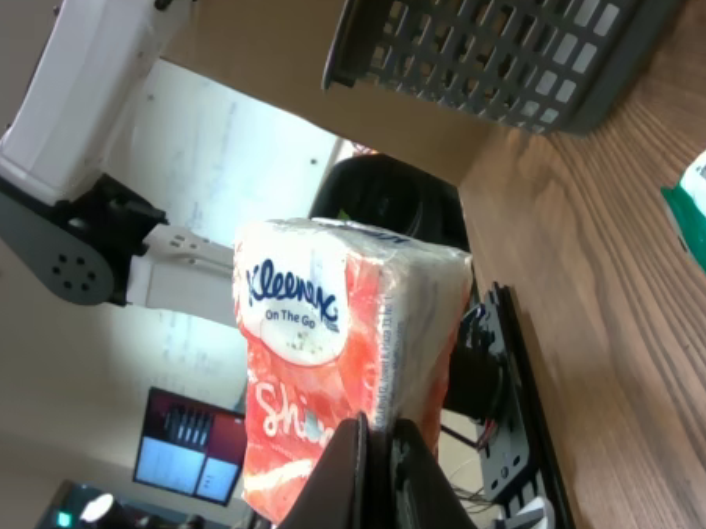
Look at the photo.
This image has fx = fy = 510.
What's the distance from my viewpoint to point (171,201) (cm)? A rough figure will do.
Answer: 274 centimeters.
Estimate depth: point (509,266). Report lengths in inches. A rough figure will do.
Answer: 24 inches.
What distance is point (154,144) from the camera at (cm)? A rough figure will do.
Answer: 259 centimeters.
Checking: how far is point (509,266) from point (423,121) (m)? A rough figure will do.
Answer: 0.39 meters.
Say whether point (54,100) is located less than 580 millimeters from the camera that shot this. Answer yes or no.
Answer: Yes.
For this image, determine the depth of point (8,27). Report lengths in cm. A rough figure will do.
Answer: 206 centimeters.
